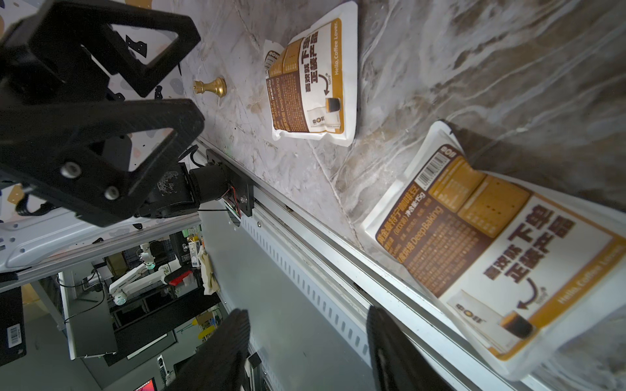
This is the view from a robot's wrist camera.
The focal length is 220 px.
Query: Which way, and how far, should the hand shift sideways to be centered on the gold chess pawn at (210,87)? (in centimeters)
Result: 16.3 centimeters left to line up with the gold chess pawn at (210,87).
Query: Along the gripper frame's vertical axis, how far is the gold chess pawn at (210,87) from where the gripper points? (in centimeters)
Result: The TCP, moving up or down in the end effector's frame to center on the gold chess pawn at (210,87), needs to go 7.4 centimeters up.
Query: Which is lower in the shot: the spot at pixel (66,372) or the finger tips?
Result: In the shot, the spot at pixel (66,372) appears lower than the finger tips.
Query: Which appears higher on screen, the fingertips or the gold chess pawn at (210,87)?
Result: In the picture, the gold chess pawn at (210,87) appears higher than the fingertips.
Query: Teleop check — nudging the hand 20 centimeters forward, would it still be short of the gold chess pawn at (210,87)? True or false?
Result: True.
